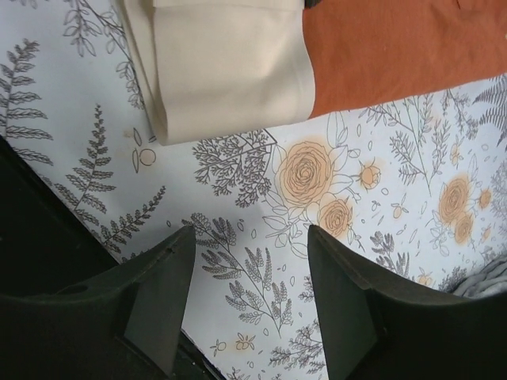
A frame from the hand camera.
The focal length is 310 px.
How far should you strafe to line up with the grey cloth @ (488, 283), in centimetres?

24.3 centimeters to the right.

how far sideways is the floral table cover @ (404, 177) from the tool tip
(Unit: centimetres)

11.3 centimeters to the right.

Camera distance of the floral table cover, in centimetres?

Around 23.0 centimeters.

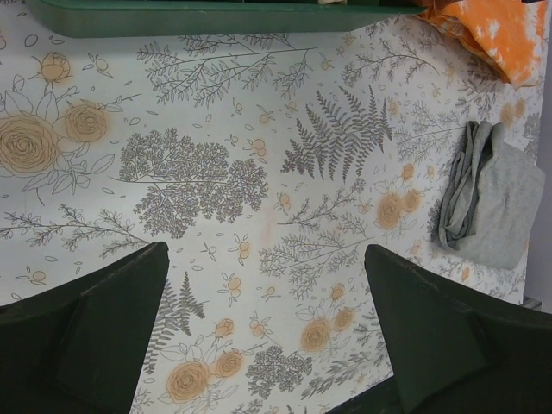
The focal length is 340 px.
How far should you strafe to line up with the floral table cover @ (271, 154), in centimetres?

0.2 centimeters to the right.

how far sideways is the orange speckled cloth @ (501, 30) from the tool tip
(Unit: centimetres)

27.1 centimeters to the right.

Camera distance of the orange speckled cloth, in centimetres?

Around 39.1 centimeters.

